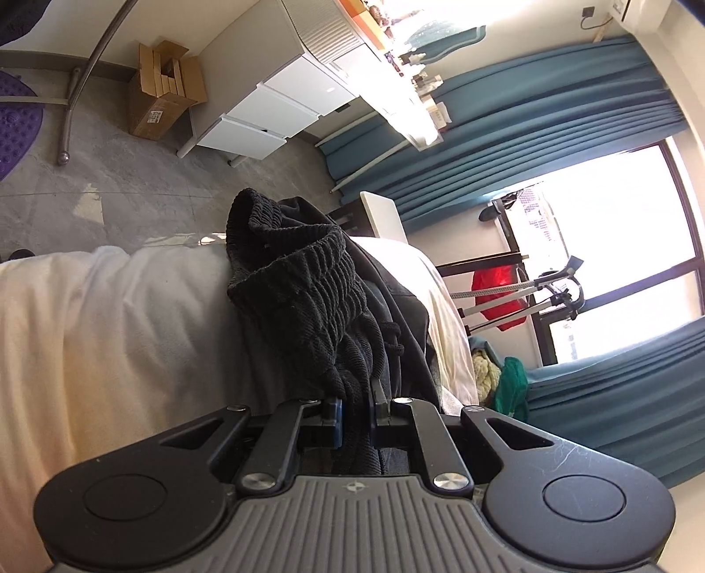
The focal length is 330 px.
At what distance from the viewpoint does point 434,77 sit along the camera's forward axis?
1436mm

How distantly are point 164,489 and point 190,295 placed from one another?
23.8 cm

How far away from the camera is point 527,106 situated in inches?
58.81

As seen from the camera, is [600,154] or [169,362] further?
[600,154]

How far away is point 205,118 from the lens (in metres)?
0.910

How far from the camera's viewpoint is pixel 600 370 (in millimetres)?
1545

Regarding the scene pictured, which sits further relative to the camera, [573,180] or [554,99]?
[573,180]

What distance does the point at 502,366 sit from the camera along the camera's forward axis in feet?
5.660

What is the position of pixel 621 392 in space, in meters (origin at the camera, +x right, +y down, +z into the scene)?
(1.655, 0.530, 1.505)

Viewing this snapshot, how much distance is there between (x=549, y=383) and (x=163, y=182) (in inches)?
85.63

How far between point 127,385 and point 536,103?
7.154 ft

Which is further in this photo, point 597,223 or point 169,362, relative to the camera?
point 597,223

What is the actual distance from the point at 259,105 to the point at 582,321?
211.8 cm

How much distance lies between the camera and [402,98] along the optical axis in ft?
3.773

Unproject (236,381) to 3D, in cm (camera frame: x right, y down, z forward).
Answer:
(-9.8, 5.9, 25.1)

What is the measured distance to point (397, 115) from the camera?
1.288 m

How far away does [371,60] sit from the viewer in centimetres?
84.4

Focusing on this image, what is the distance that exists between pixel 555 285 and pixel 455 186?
2.770ft

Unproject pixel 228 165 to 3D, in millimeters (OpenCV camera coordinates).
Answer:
(-551, -611, 1249)

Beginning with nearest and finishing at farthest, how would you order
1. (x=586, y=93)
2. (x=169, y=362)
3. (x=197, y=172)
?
(x=169, y=362) → (x=197, y=172) → (x=586, y=93)

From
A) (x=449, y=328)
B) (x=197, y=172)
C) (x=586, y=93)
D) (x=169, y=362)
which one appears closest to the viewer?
(x=169, y=362)

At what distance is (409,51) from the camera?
1.237m

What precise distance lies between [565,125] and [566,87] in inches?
11.91
